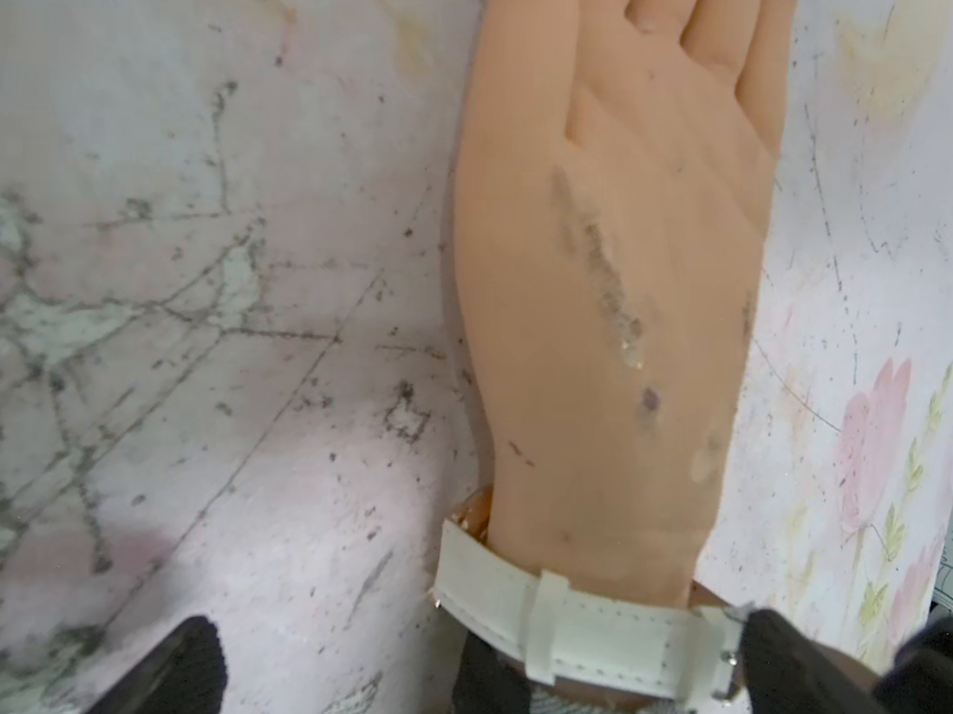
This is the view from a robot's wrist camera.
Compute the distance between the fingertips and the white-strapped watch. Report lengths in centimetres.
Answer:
3.4
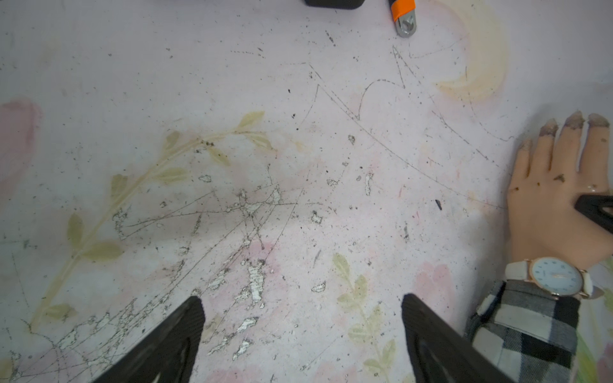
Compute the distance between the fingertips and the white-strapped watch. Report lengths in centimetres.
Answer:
25.0
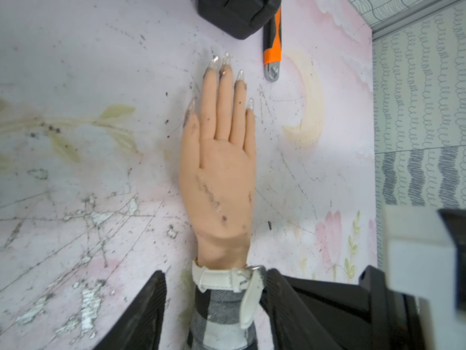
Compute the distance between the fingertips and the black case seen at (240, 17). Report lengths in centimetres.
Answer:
23.2
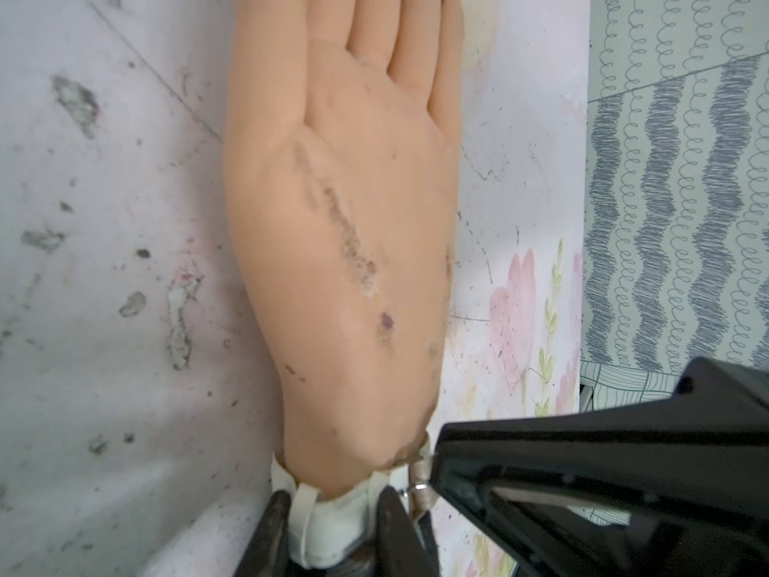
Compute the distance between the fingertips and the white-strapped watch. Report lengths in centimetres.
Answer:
1.3
